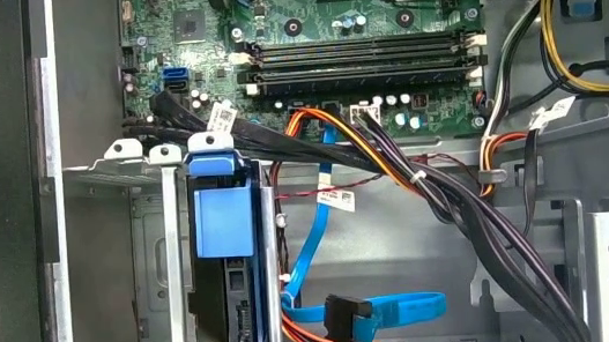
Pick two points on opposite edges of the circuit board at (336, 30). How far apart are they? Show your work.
Real size ≈ 23.9 cm
Opposite edges: (123, 30), (477, 30)
Apparent size = 477 - 123 = 354 px
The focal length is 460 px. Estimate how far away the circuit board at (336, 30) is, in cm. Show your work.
Depth = focal length * real size / apparent size = 460 * 23.9 / 354 = 31.1 cm
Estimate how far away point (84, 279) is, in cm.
23.6
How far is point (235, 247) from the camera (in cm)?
17.5
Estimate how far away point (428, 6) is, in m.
0.305
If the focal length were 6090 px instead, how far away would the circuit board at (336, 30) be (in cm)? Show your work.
Depth = focal length * real size / apparent size = 6090 * 23.9 / 354 = 411.2 cm
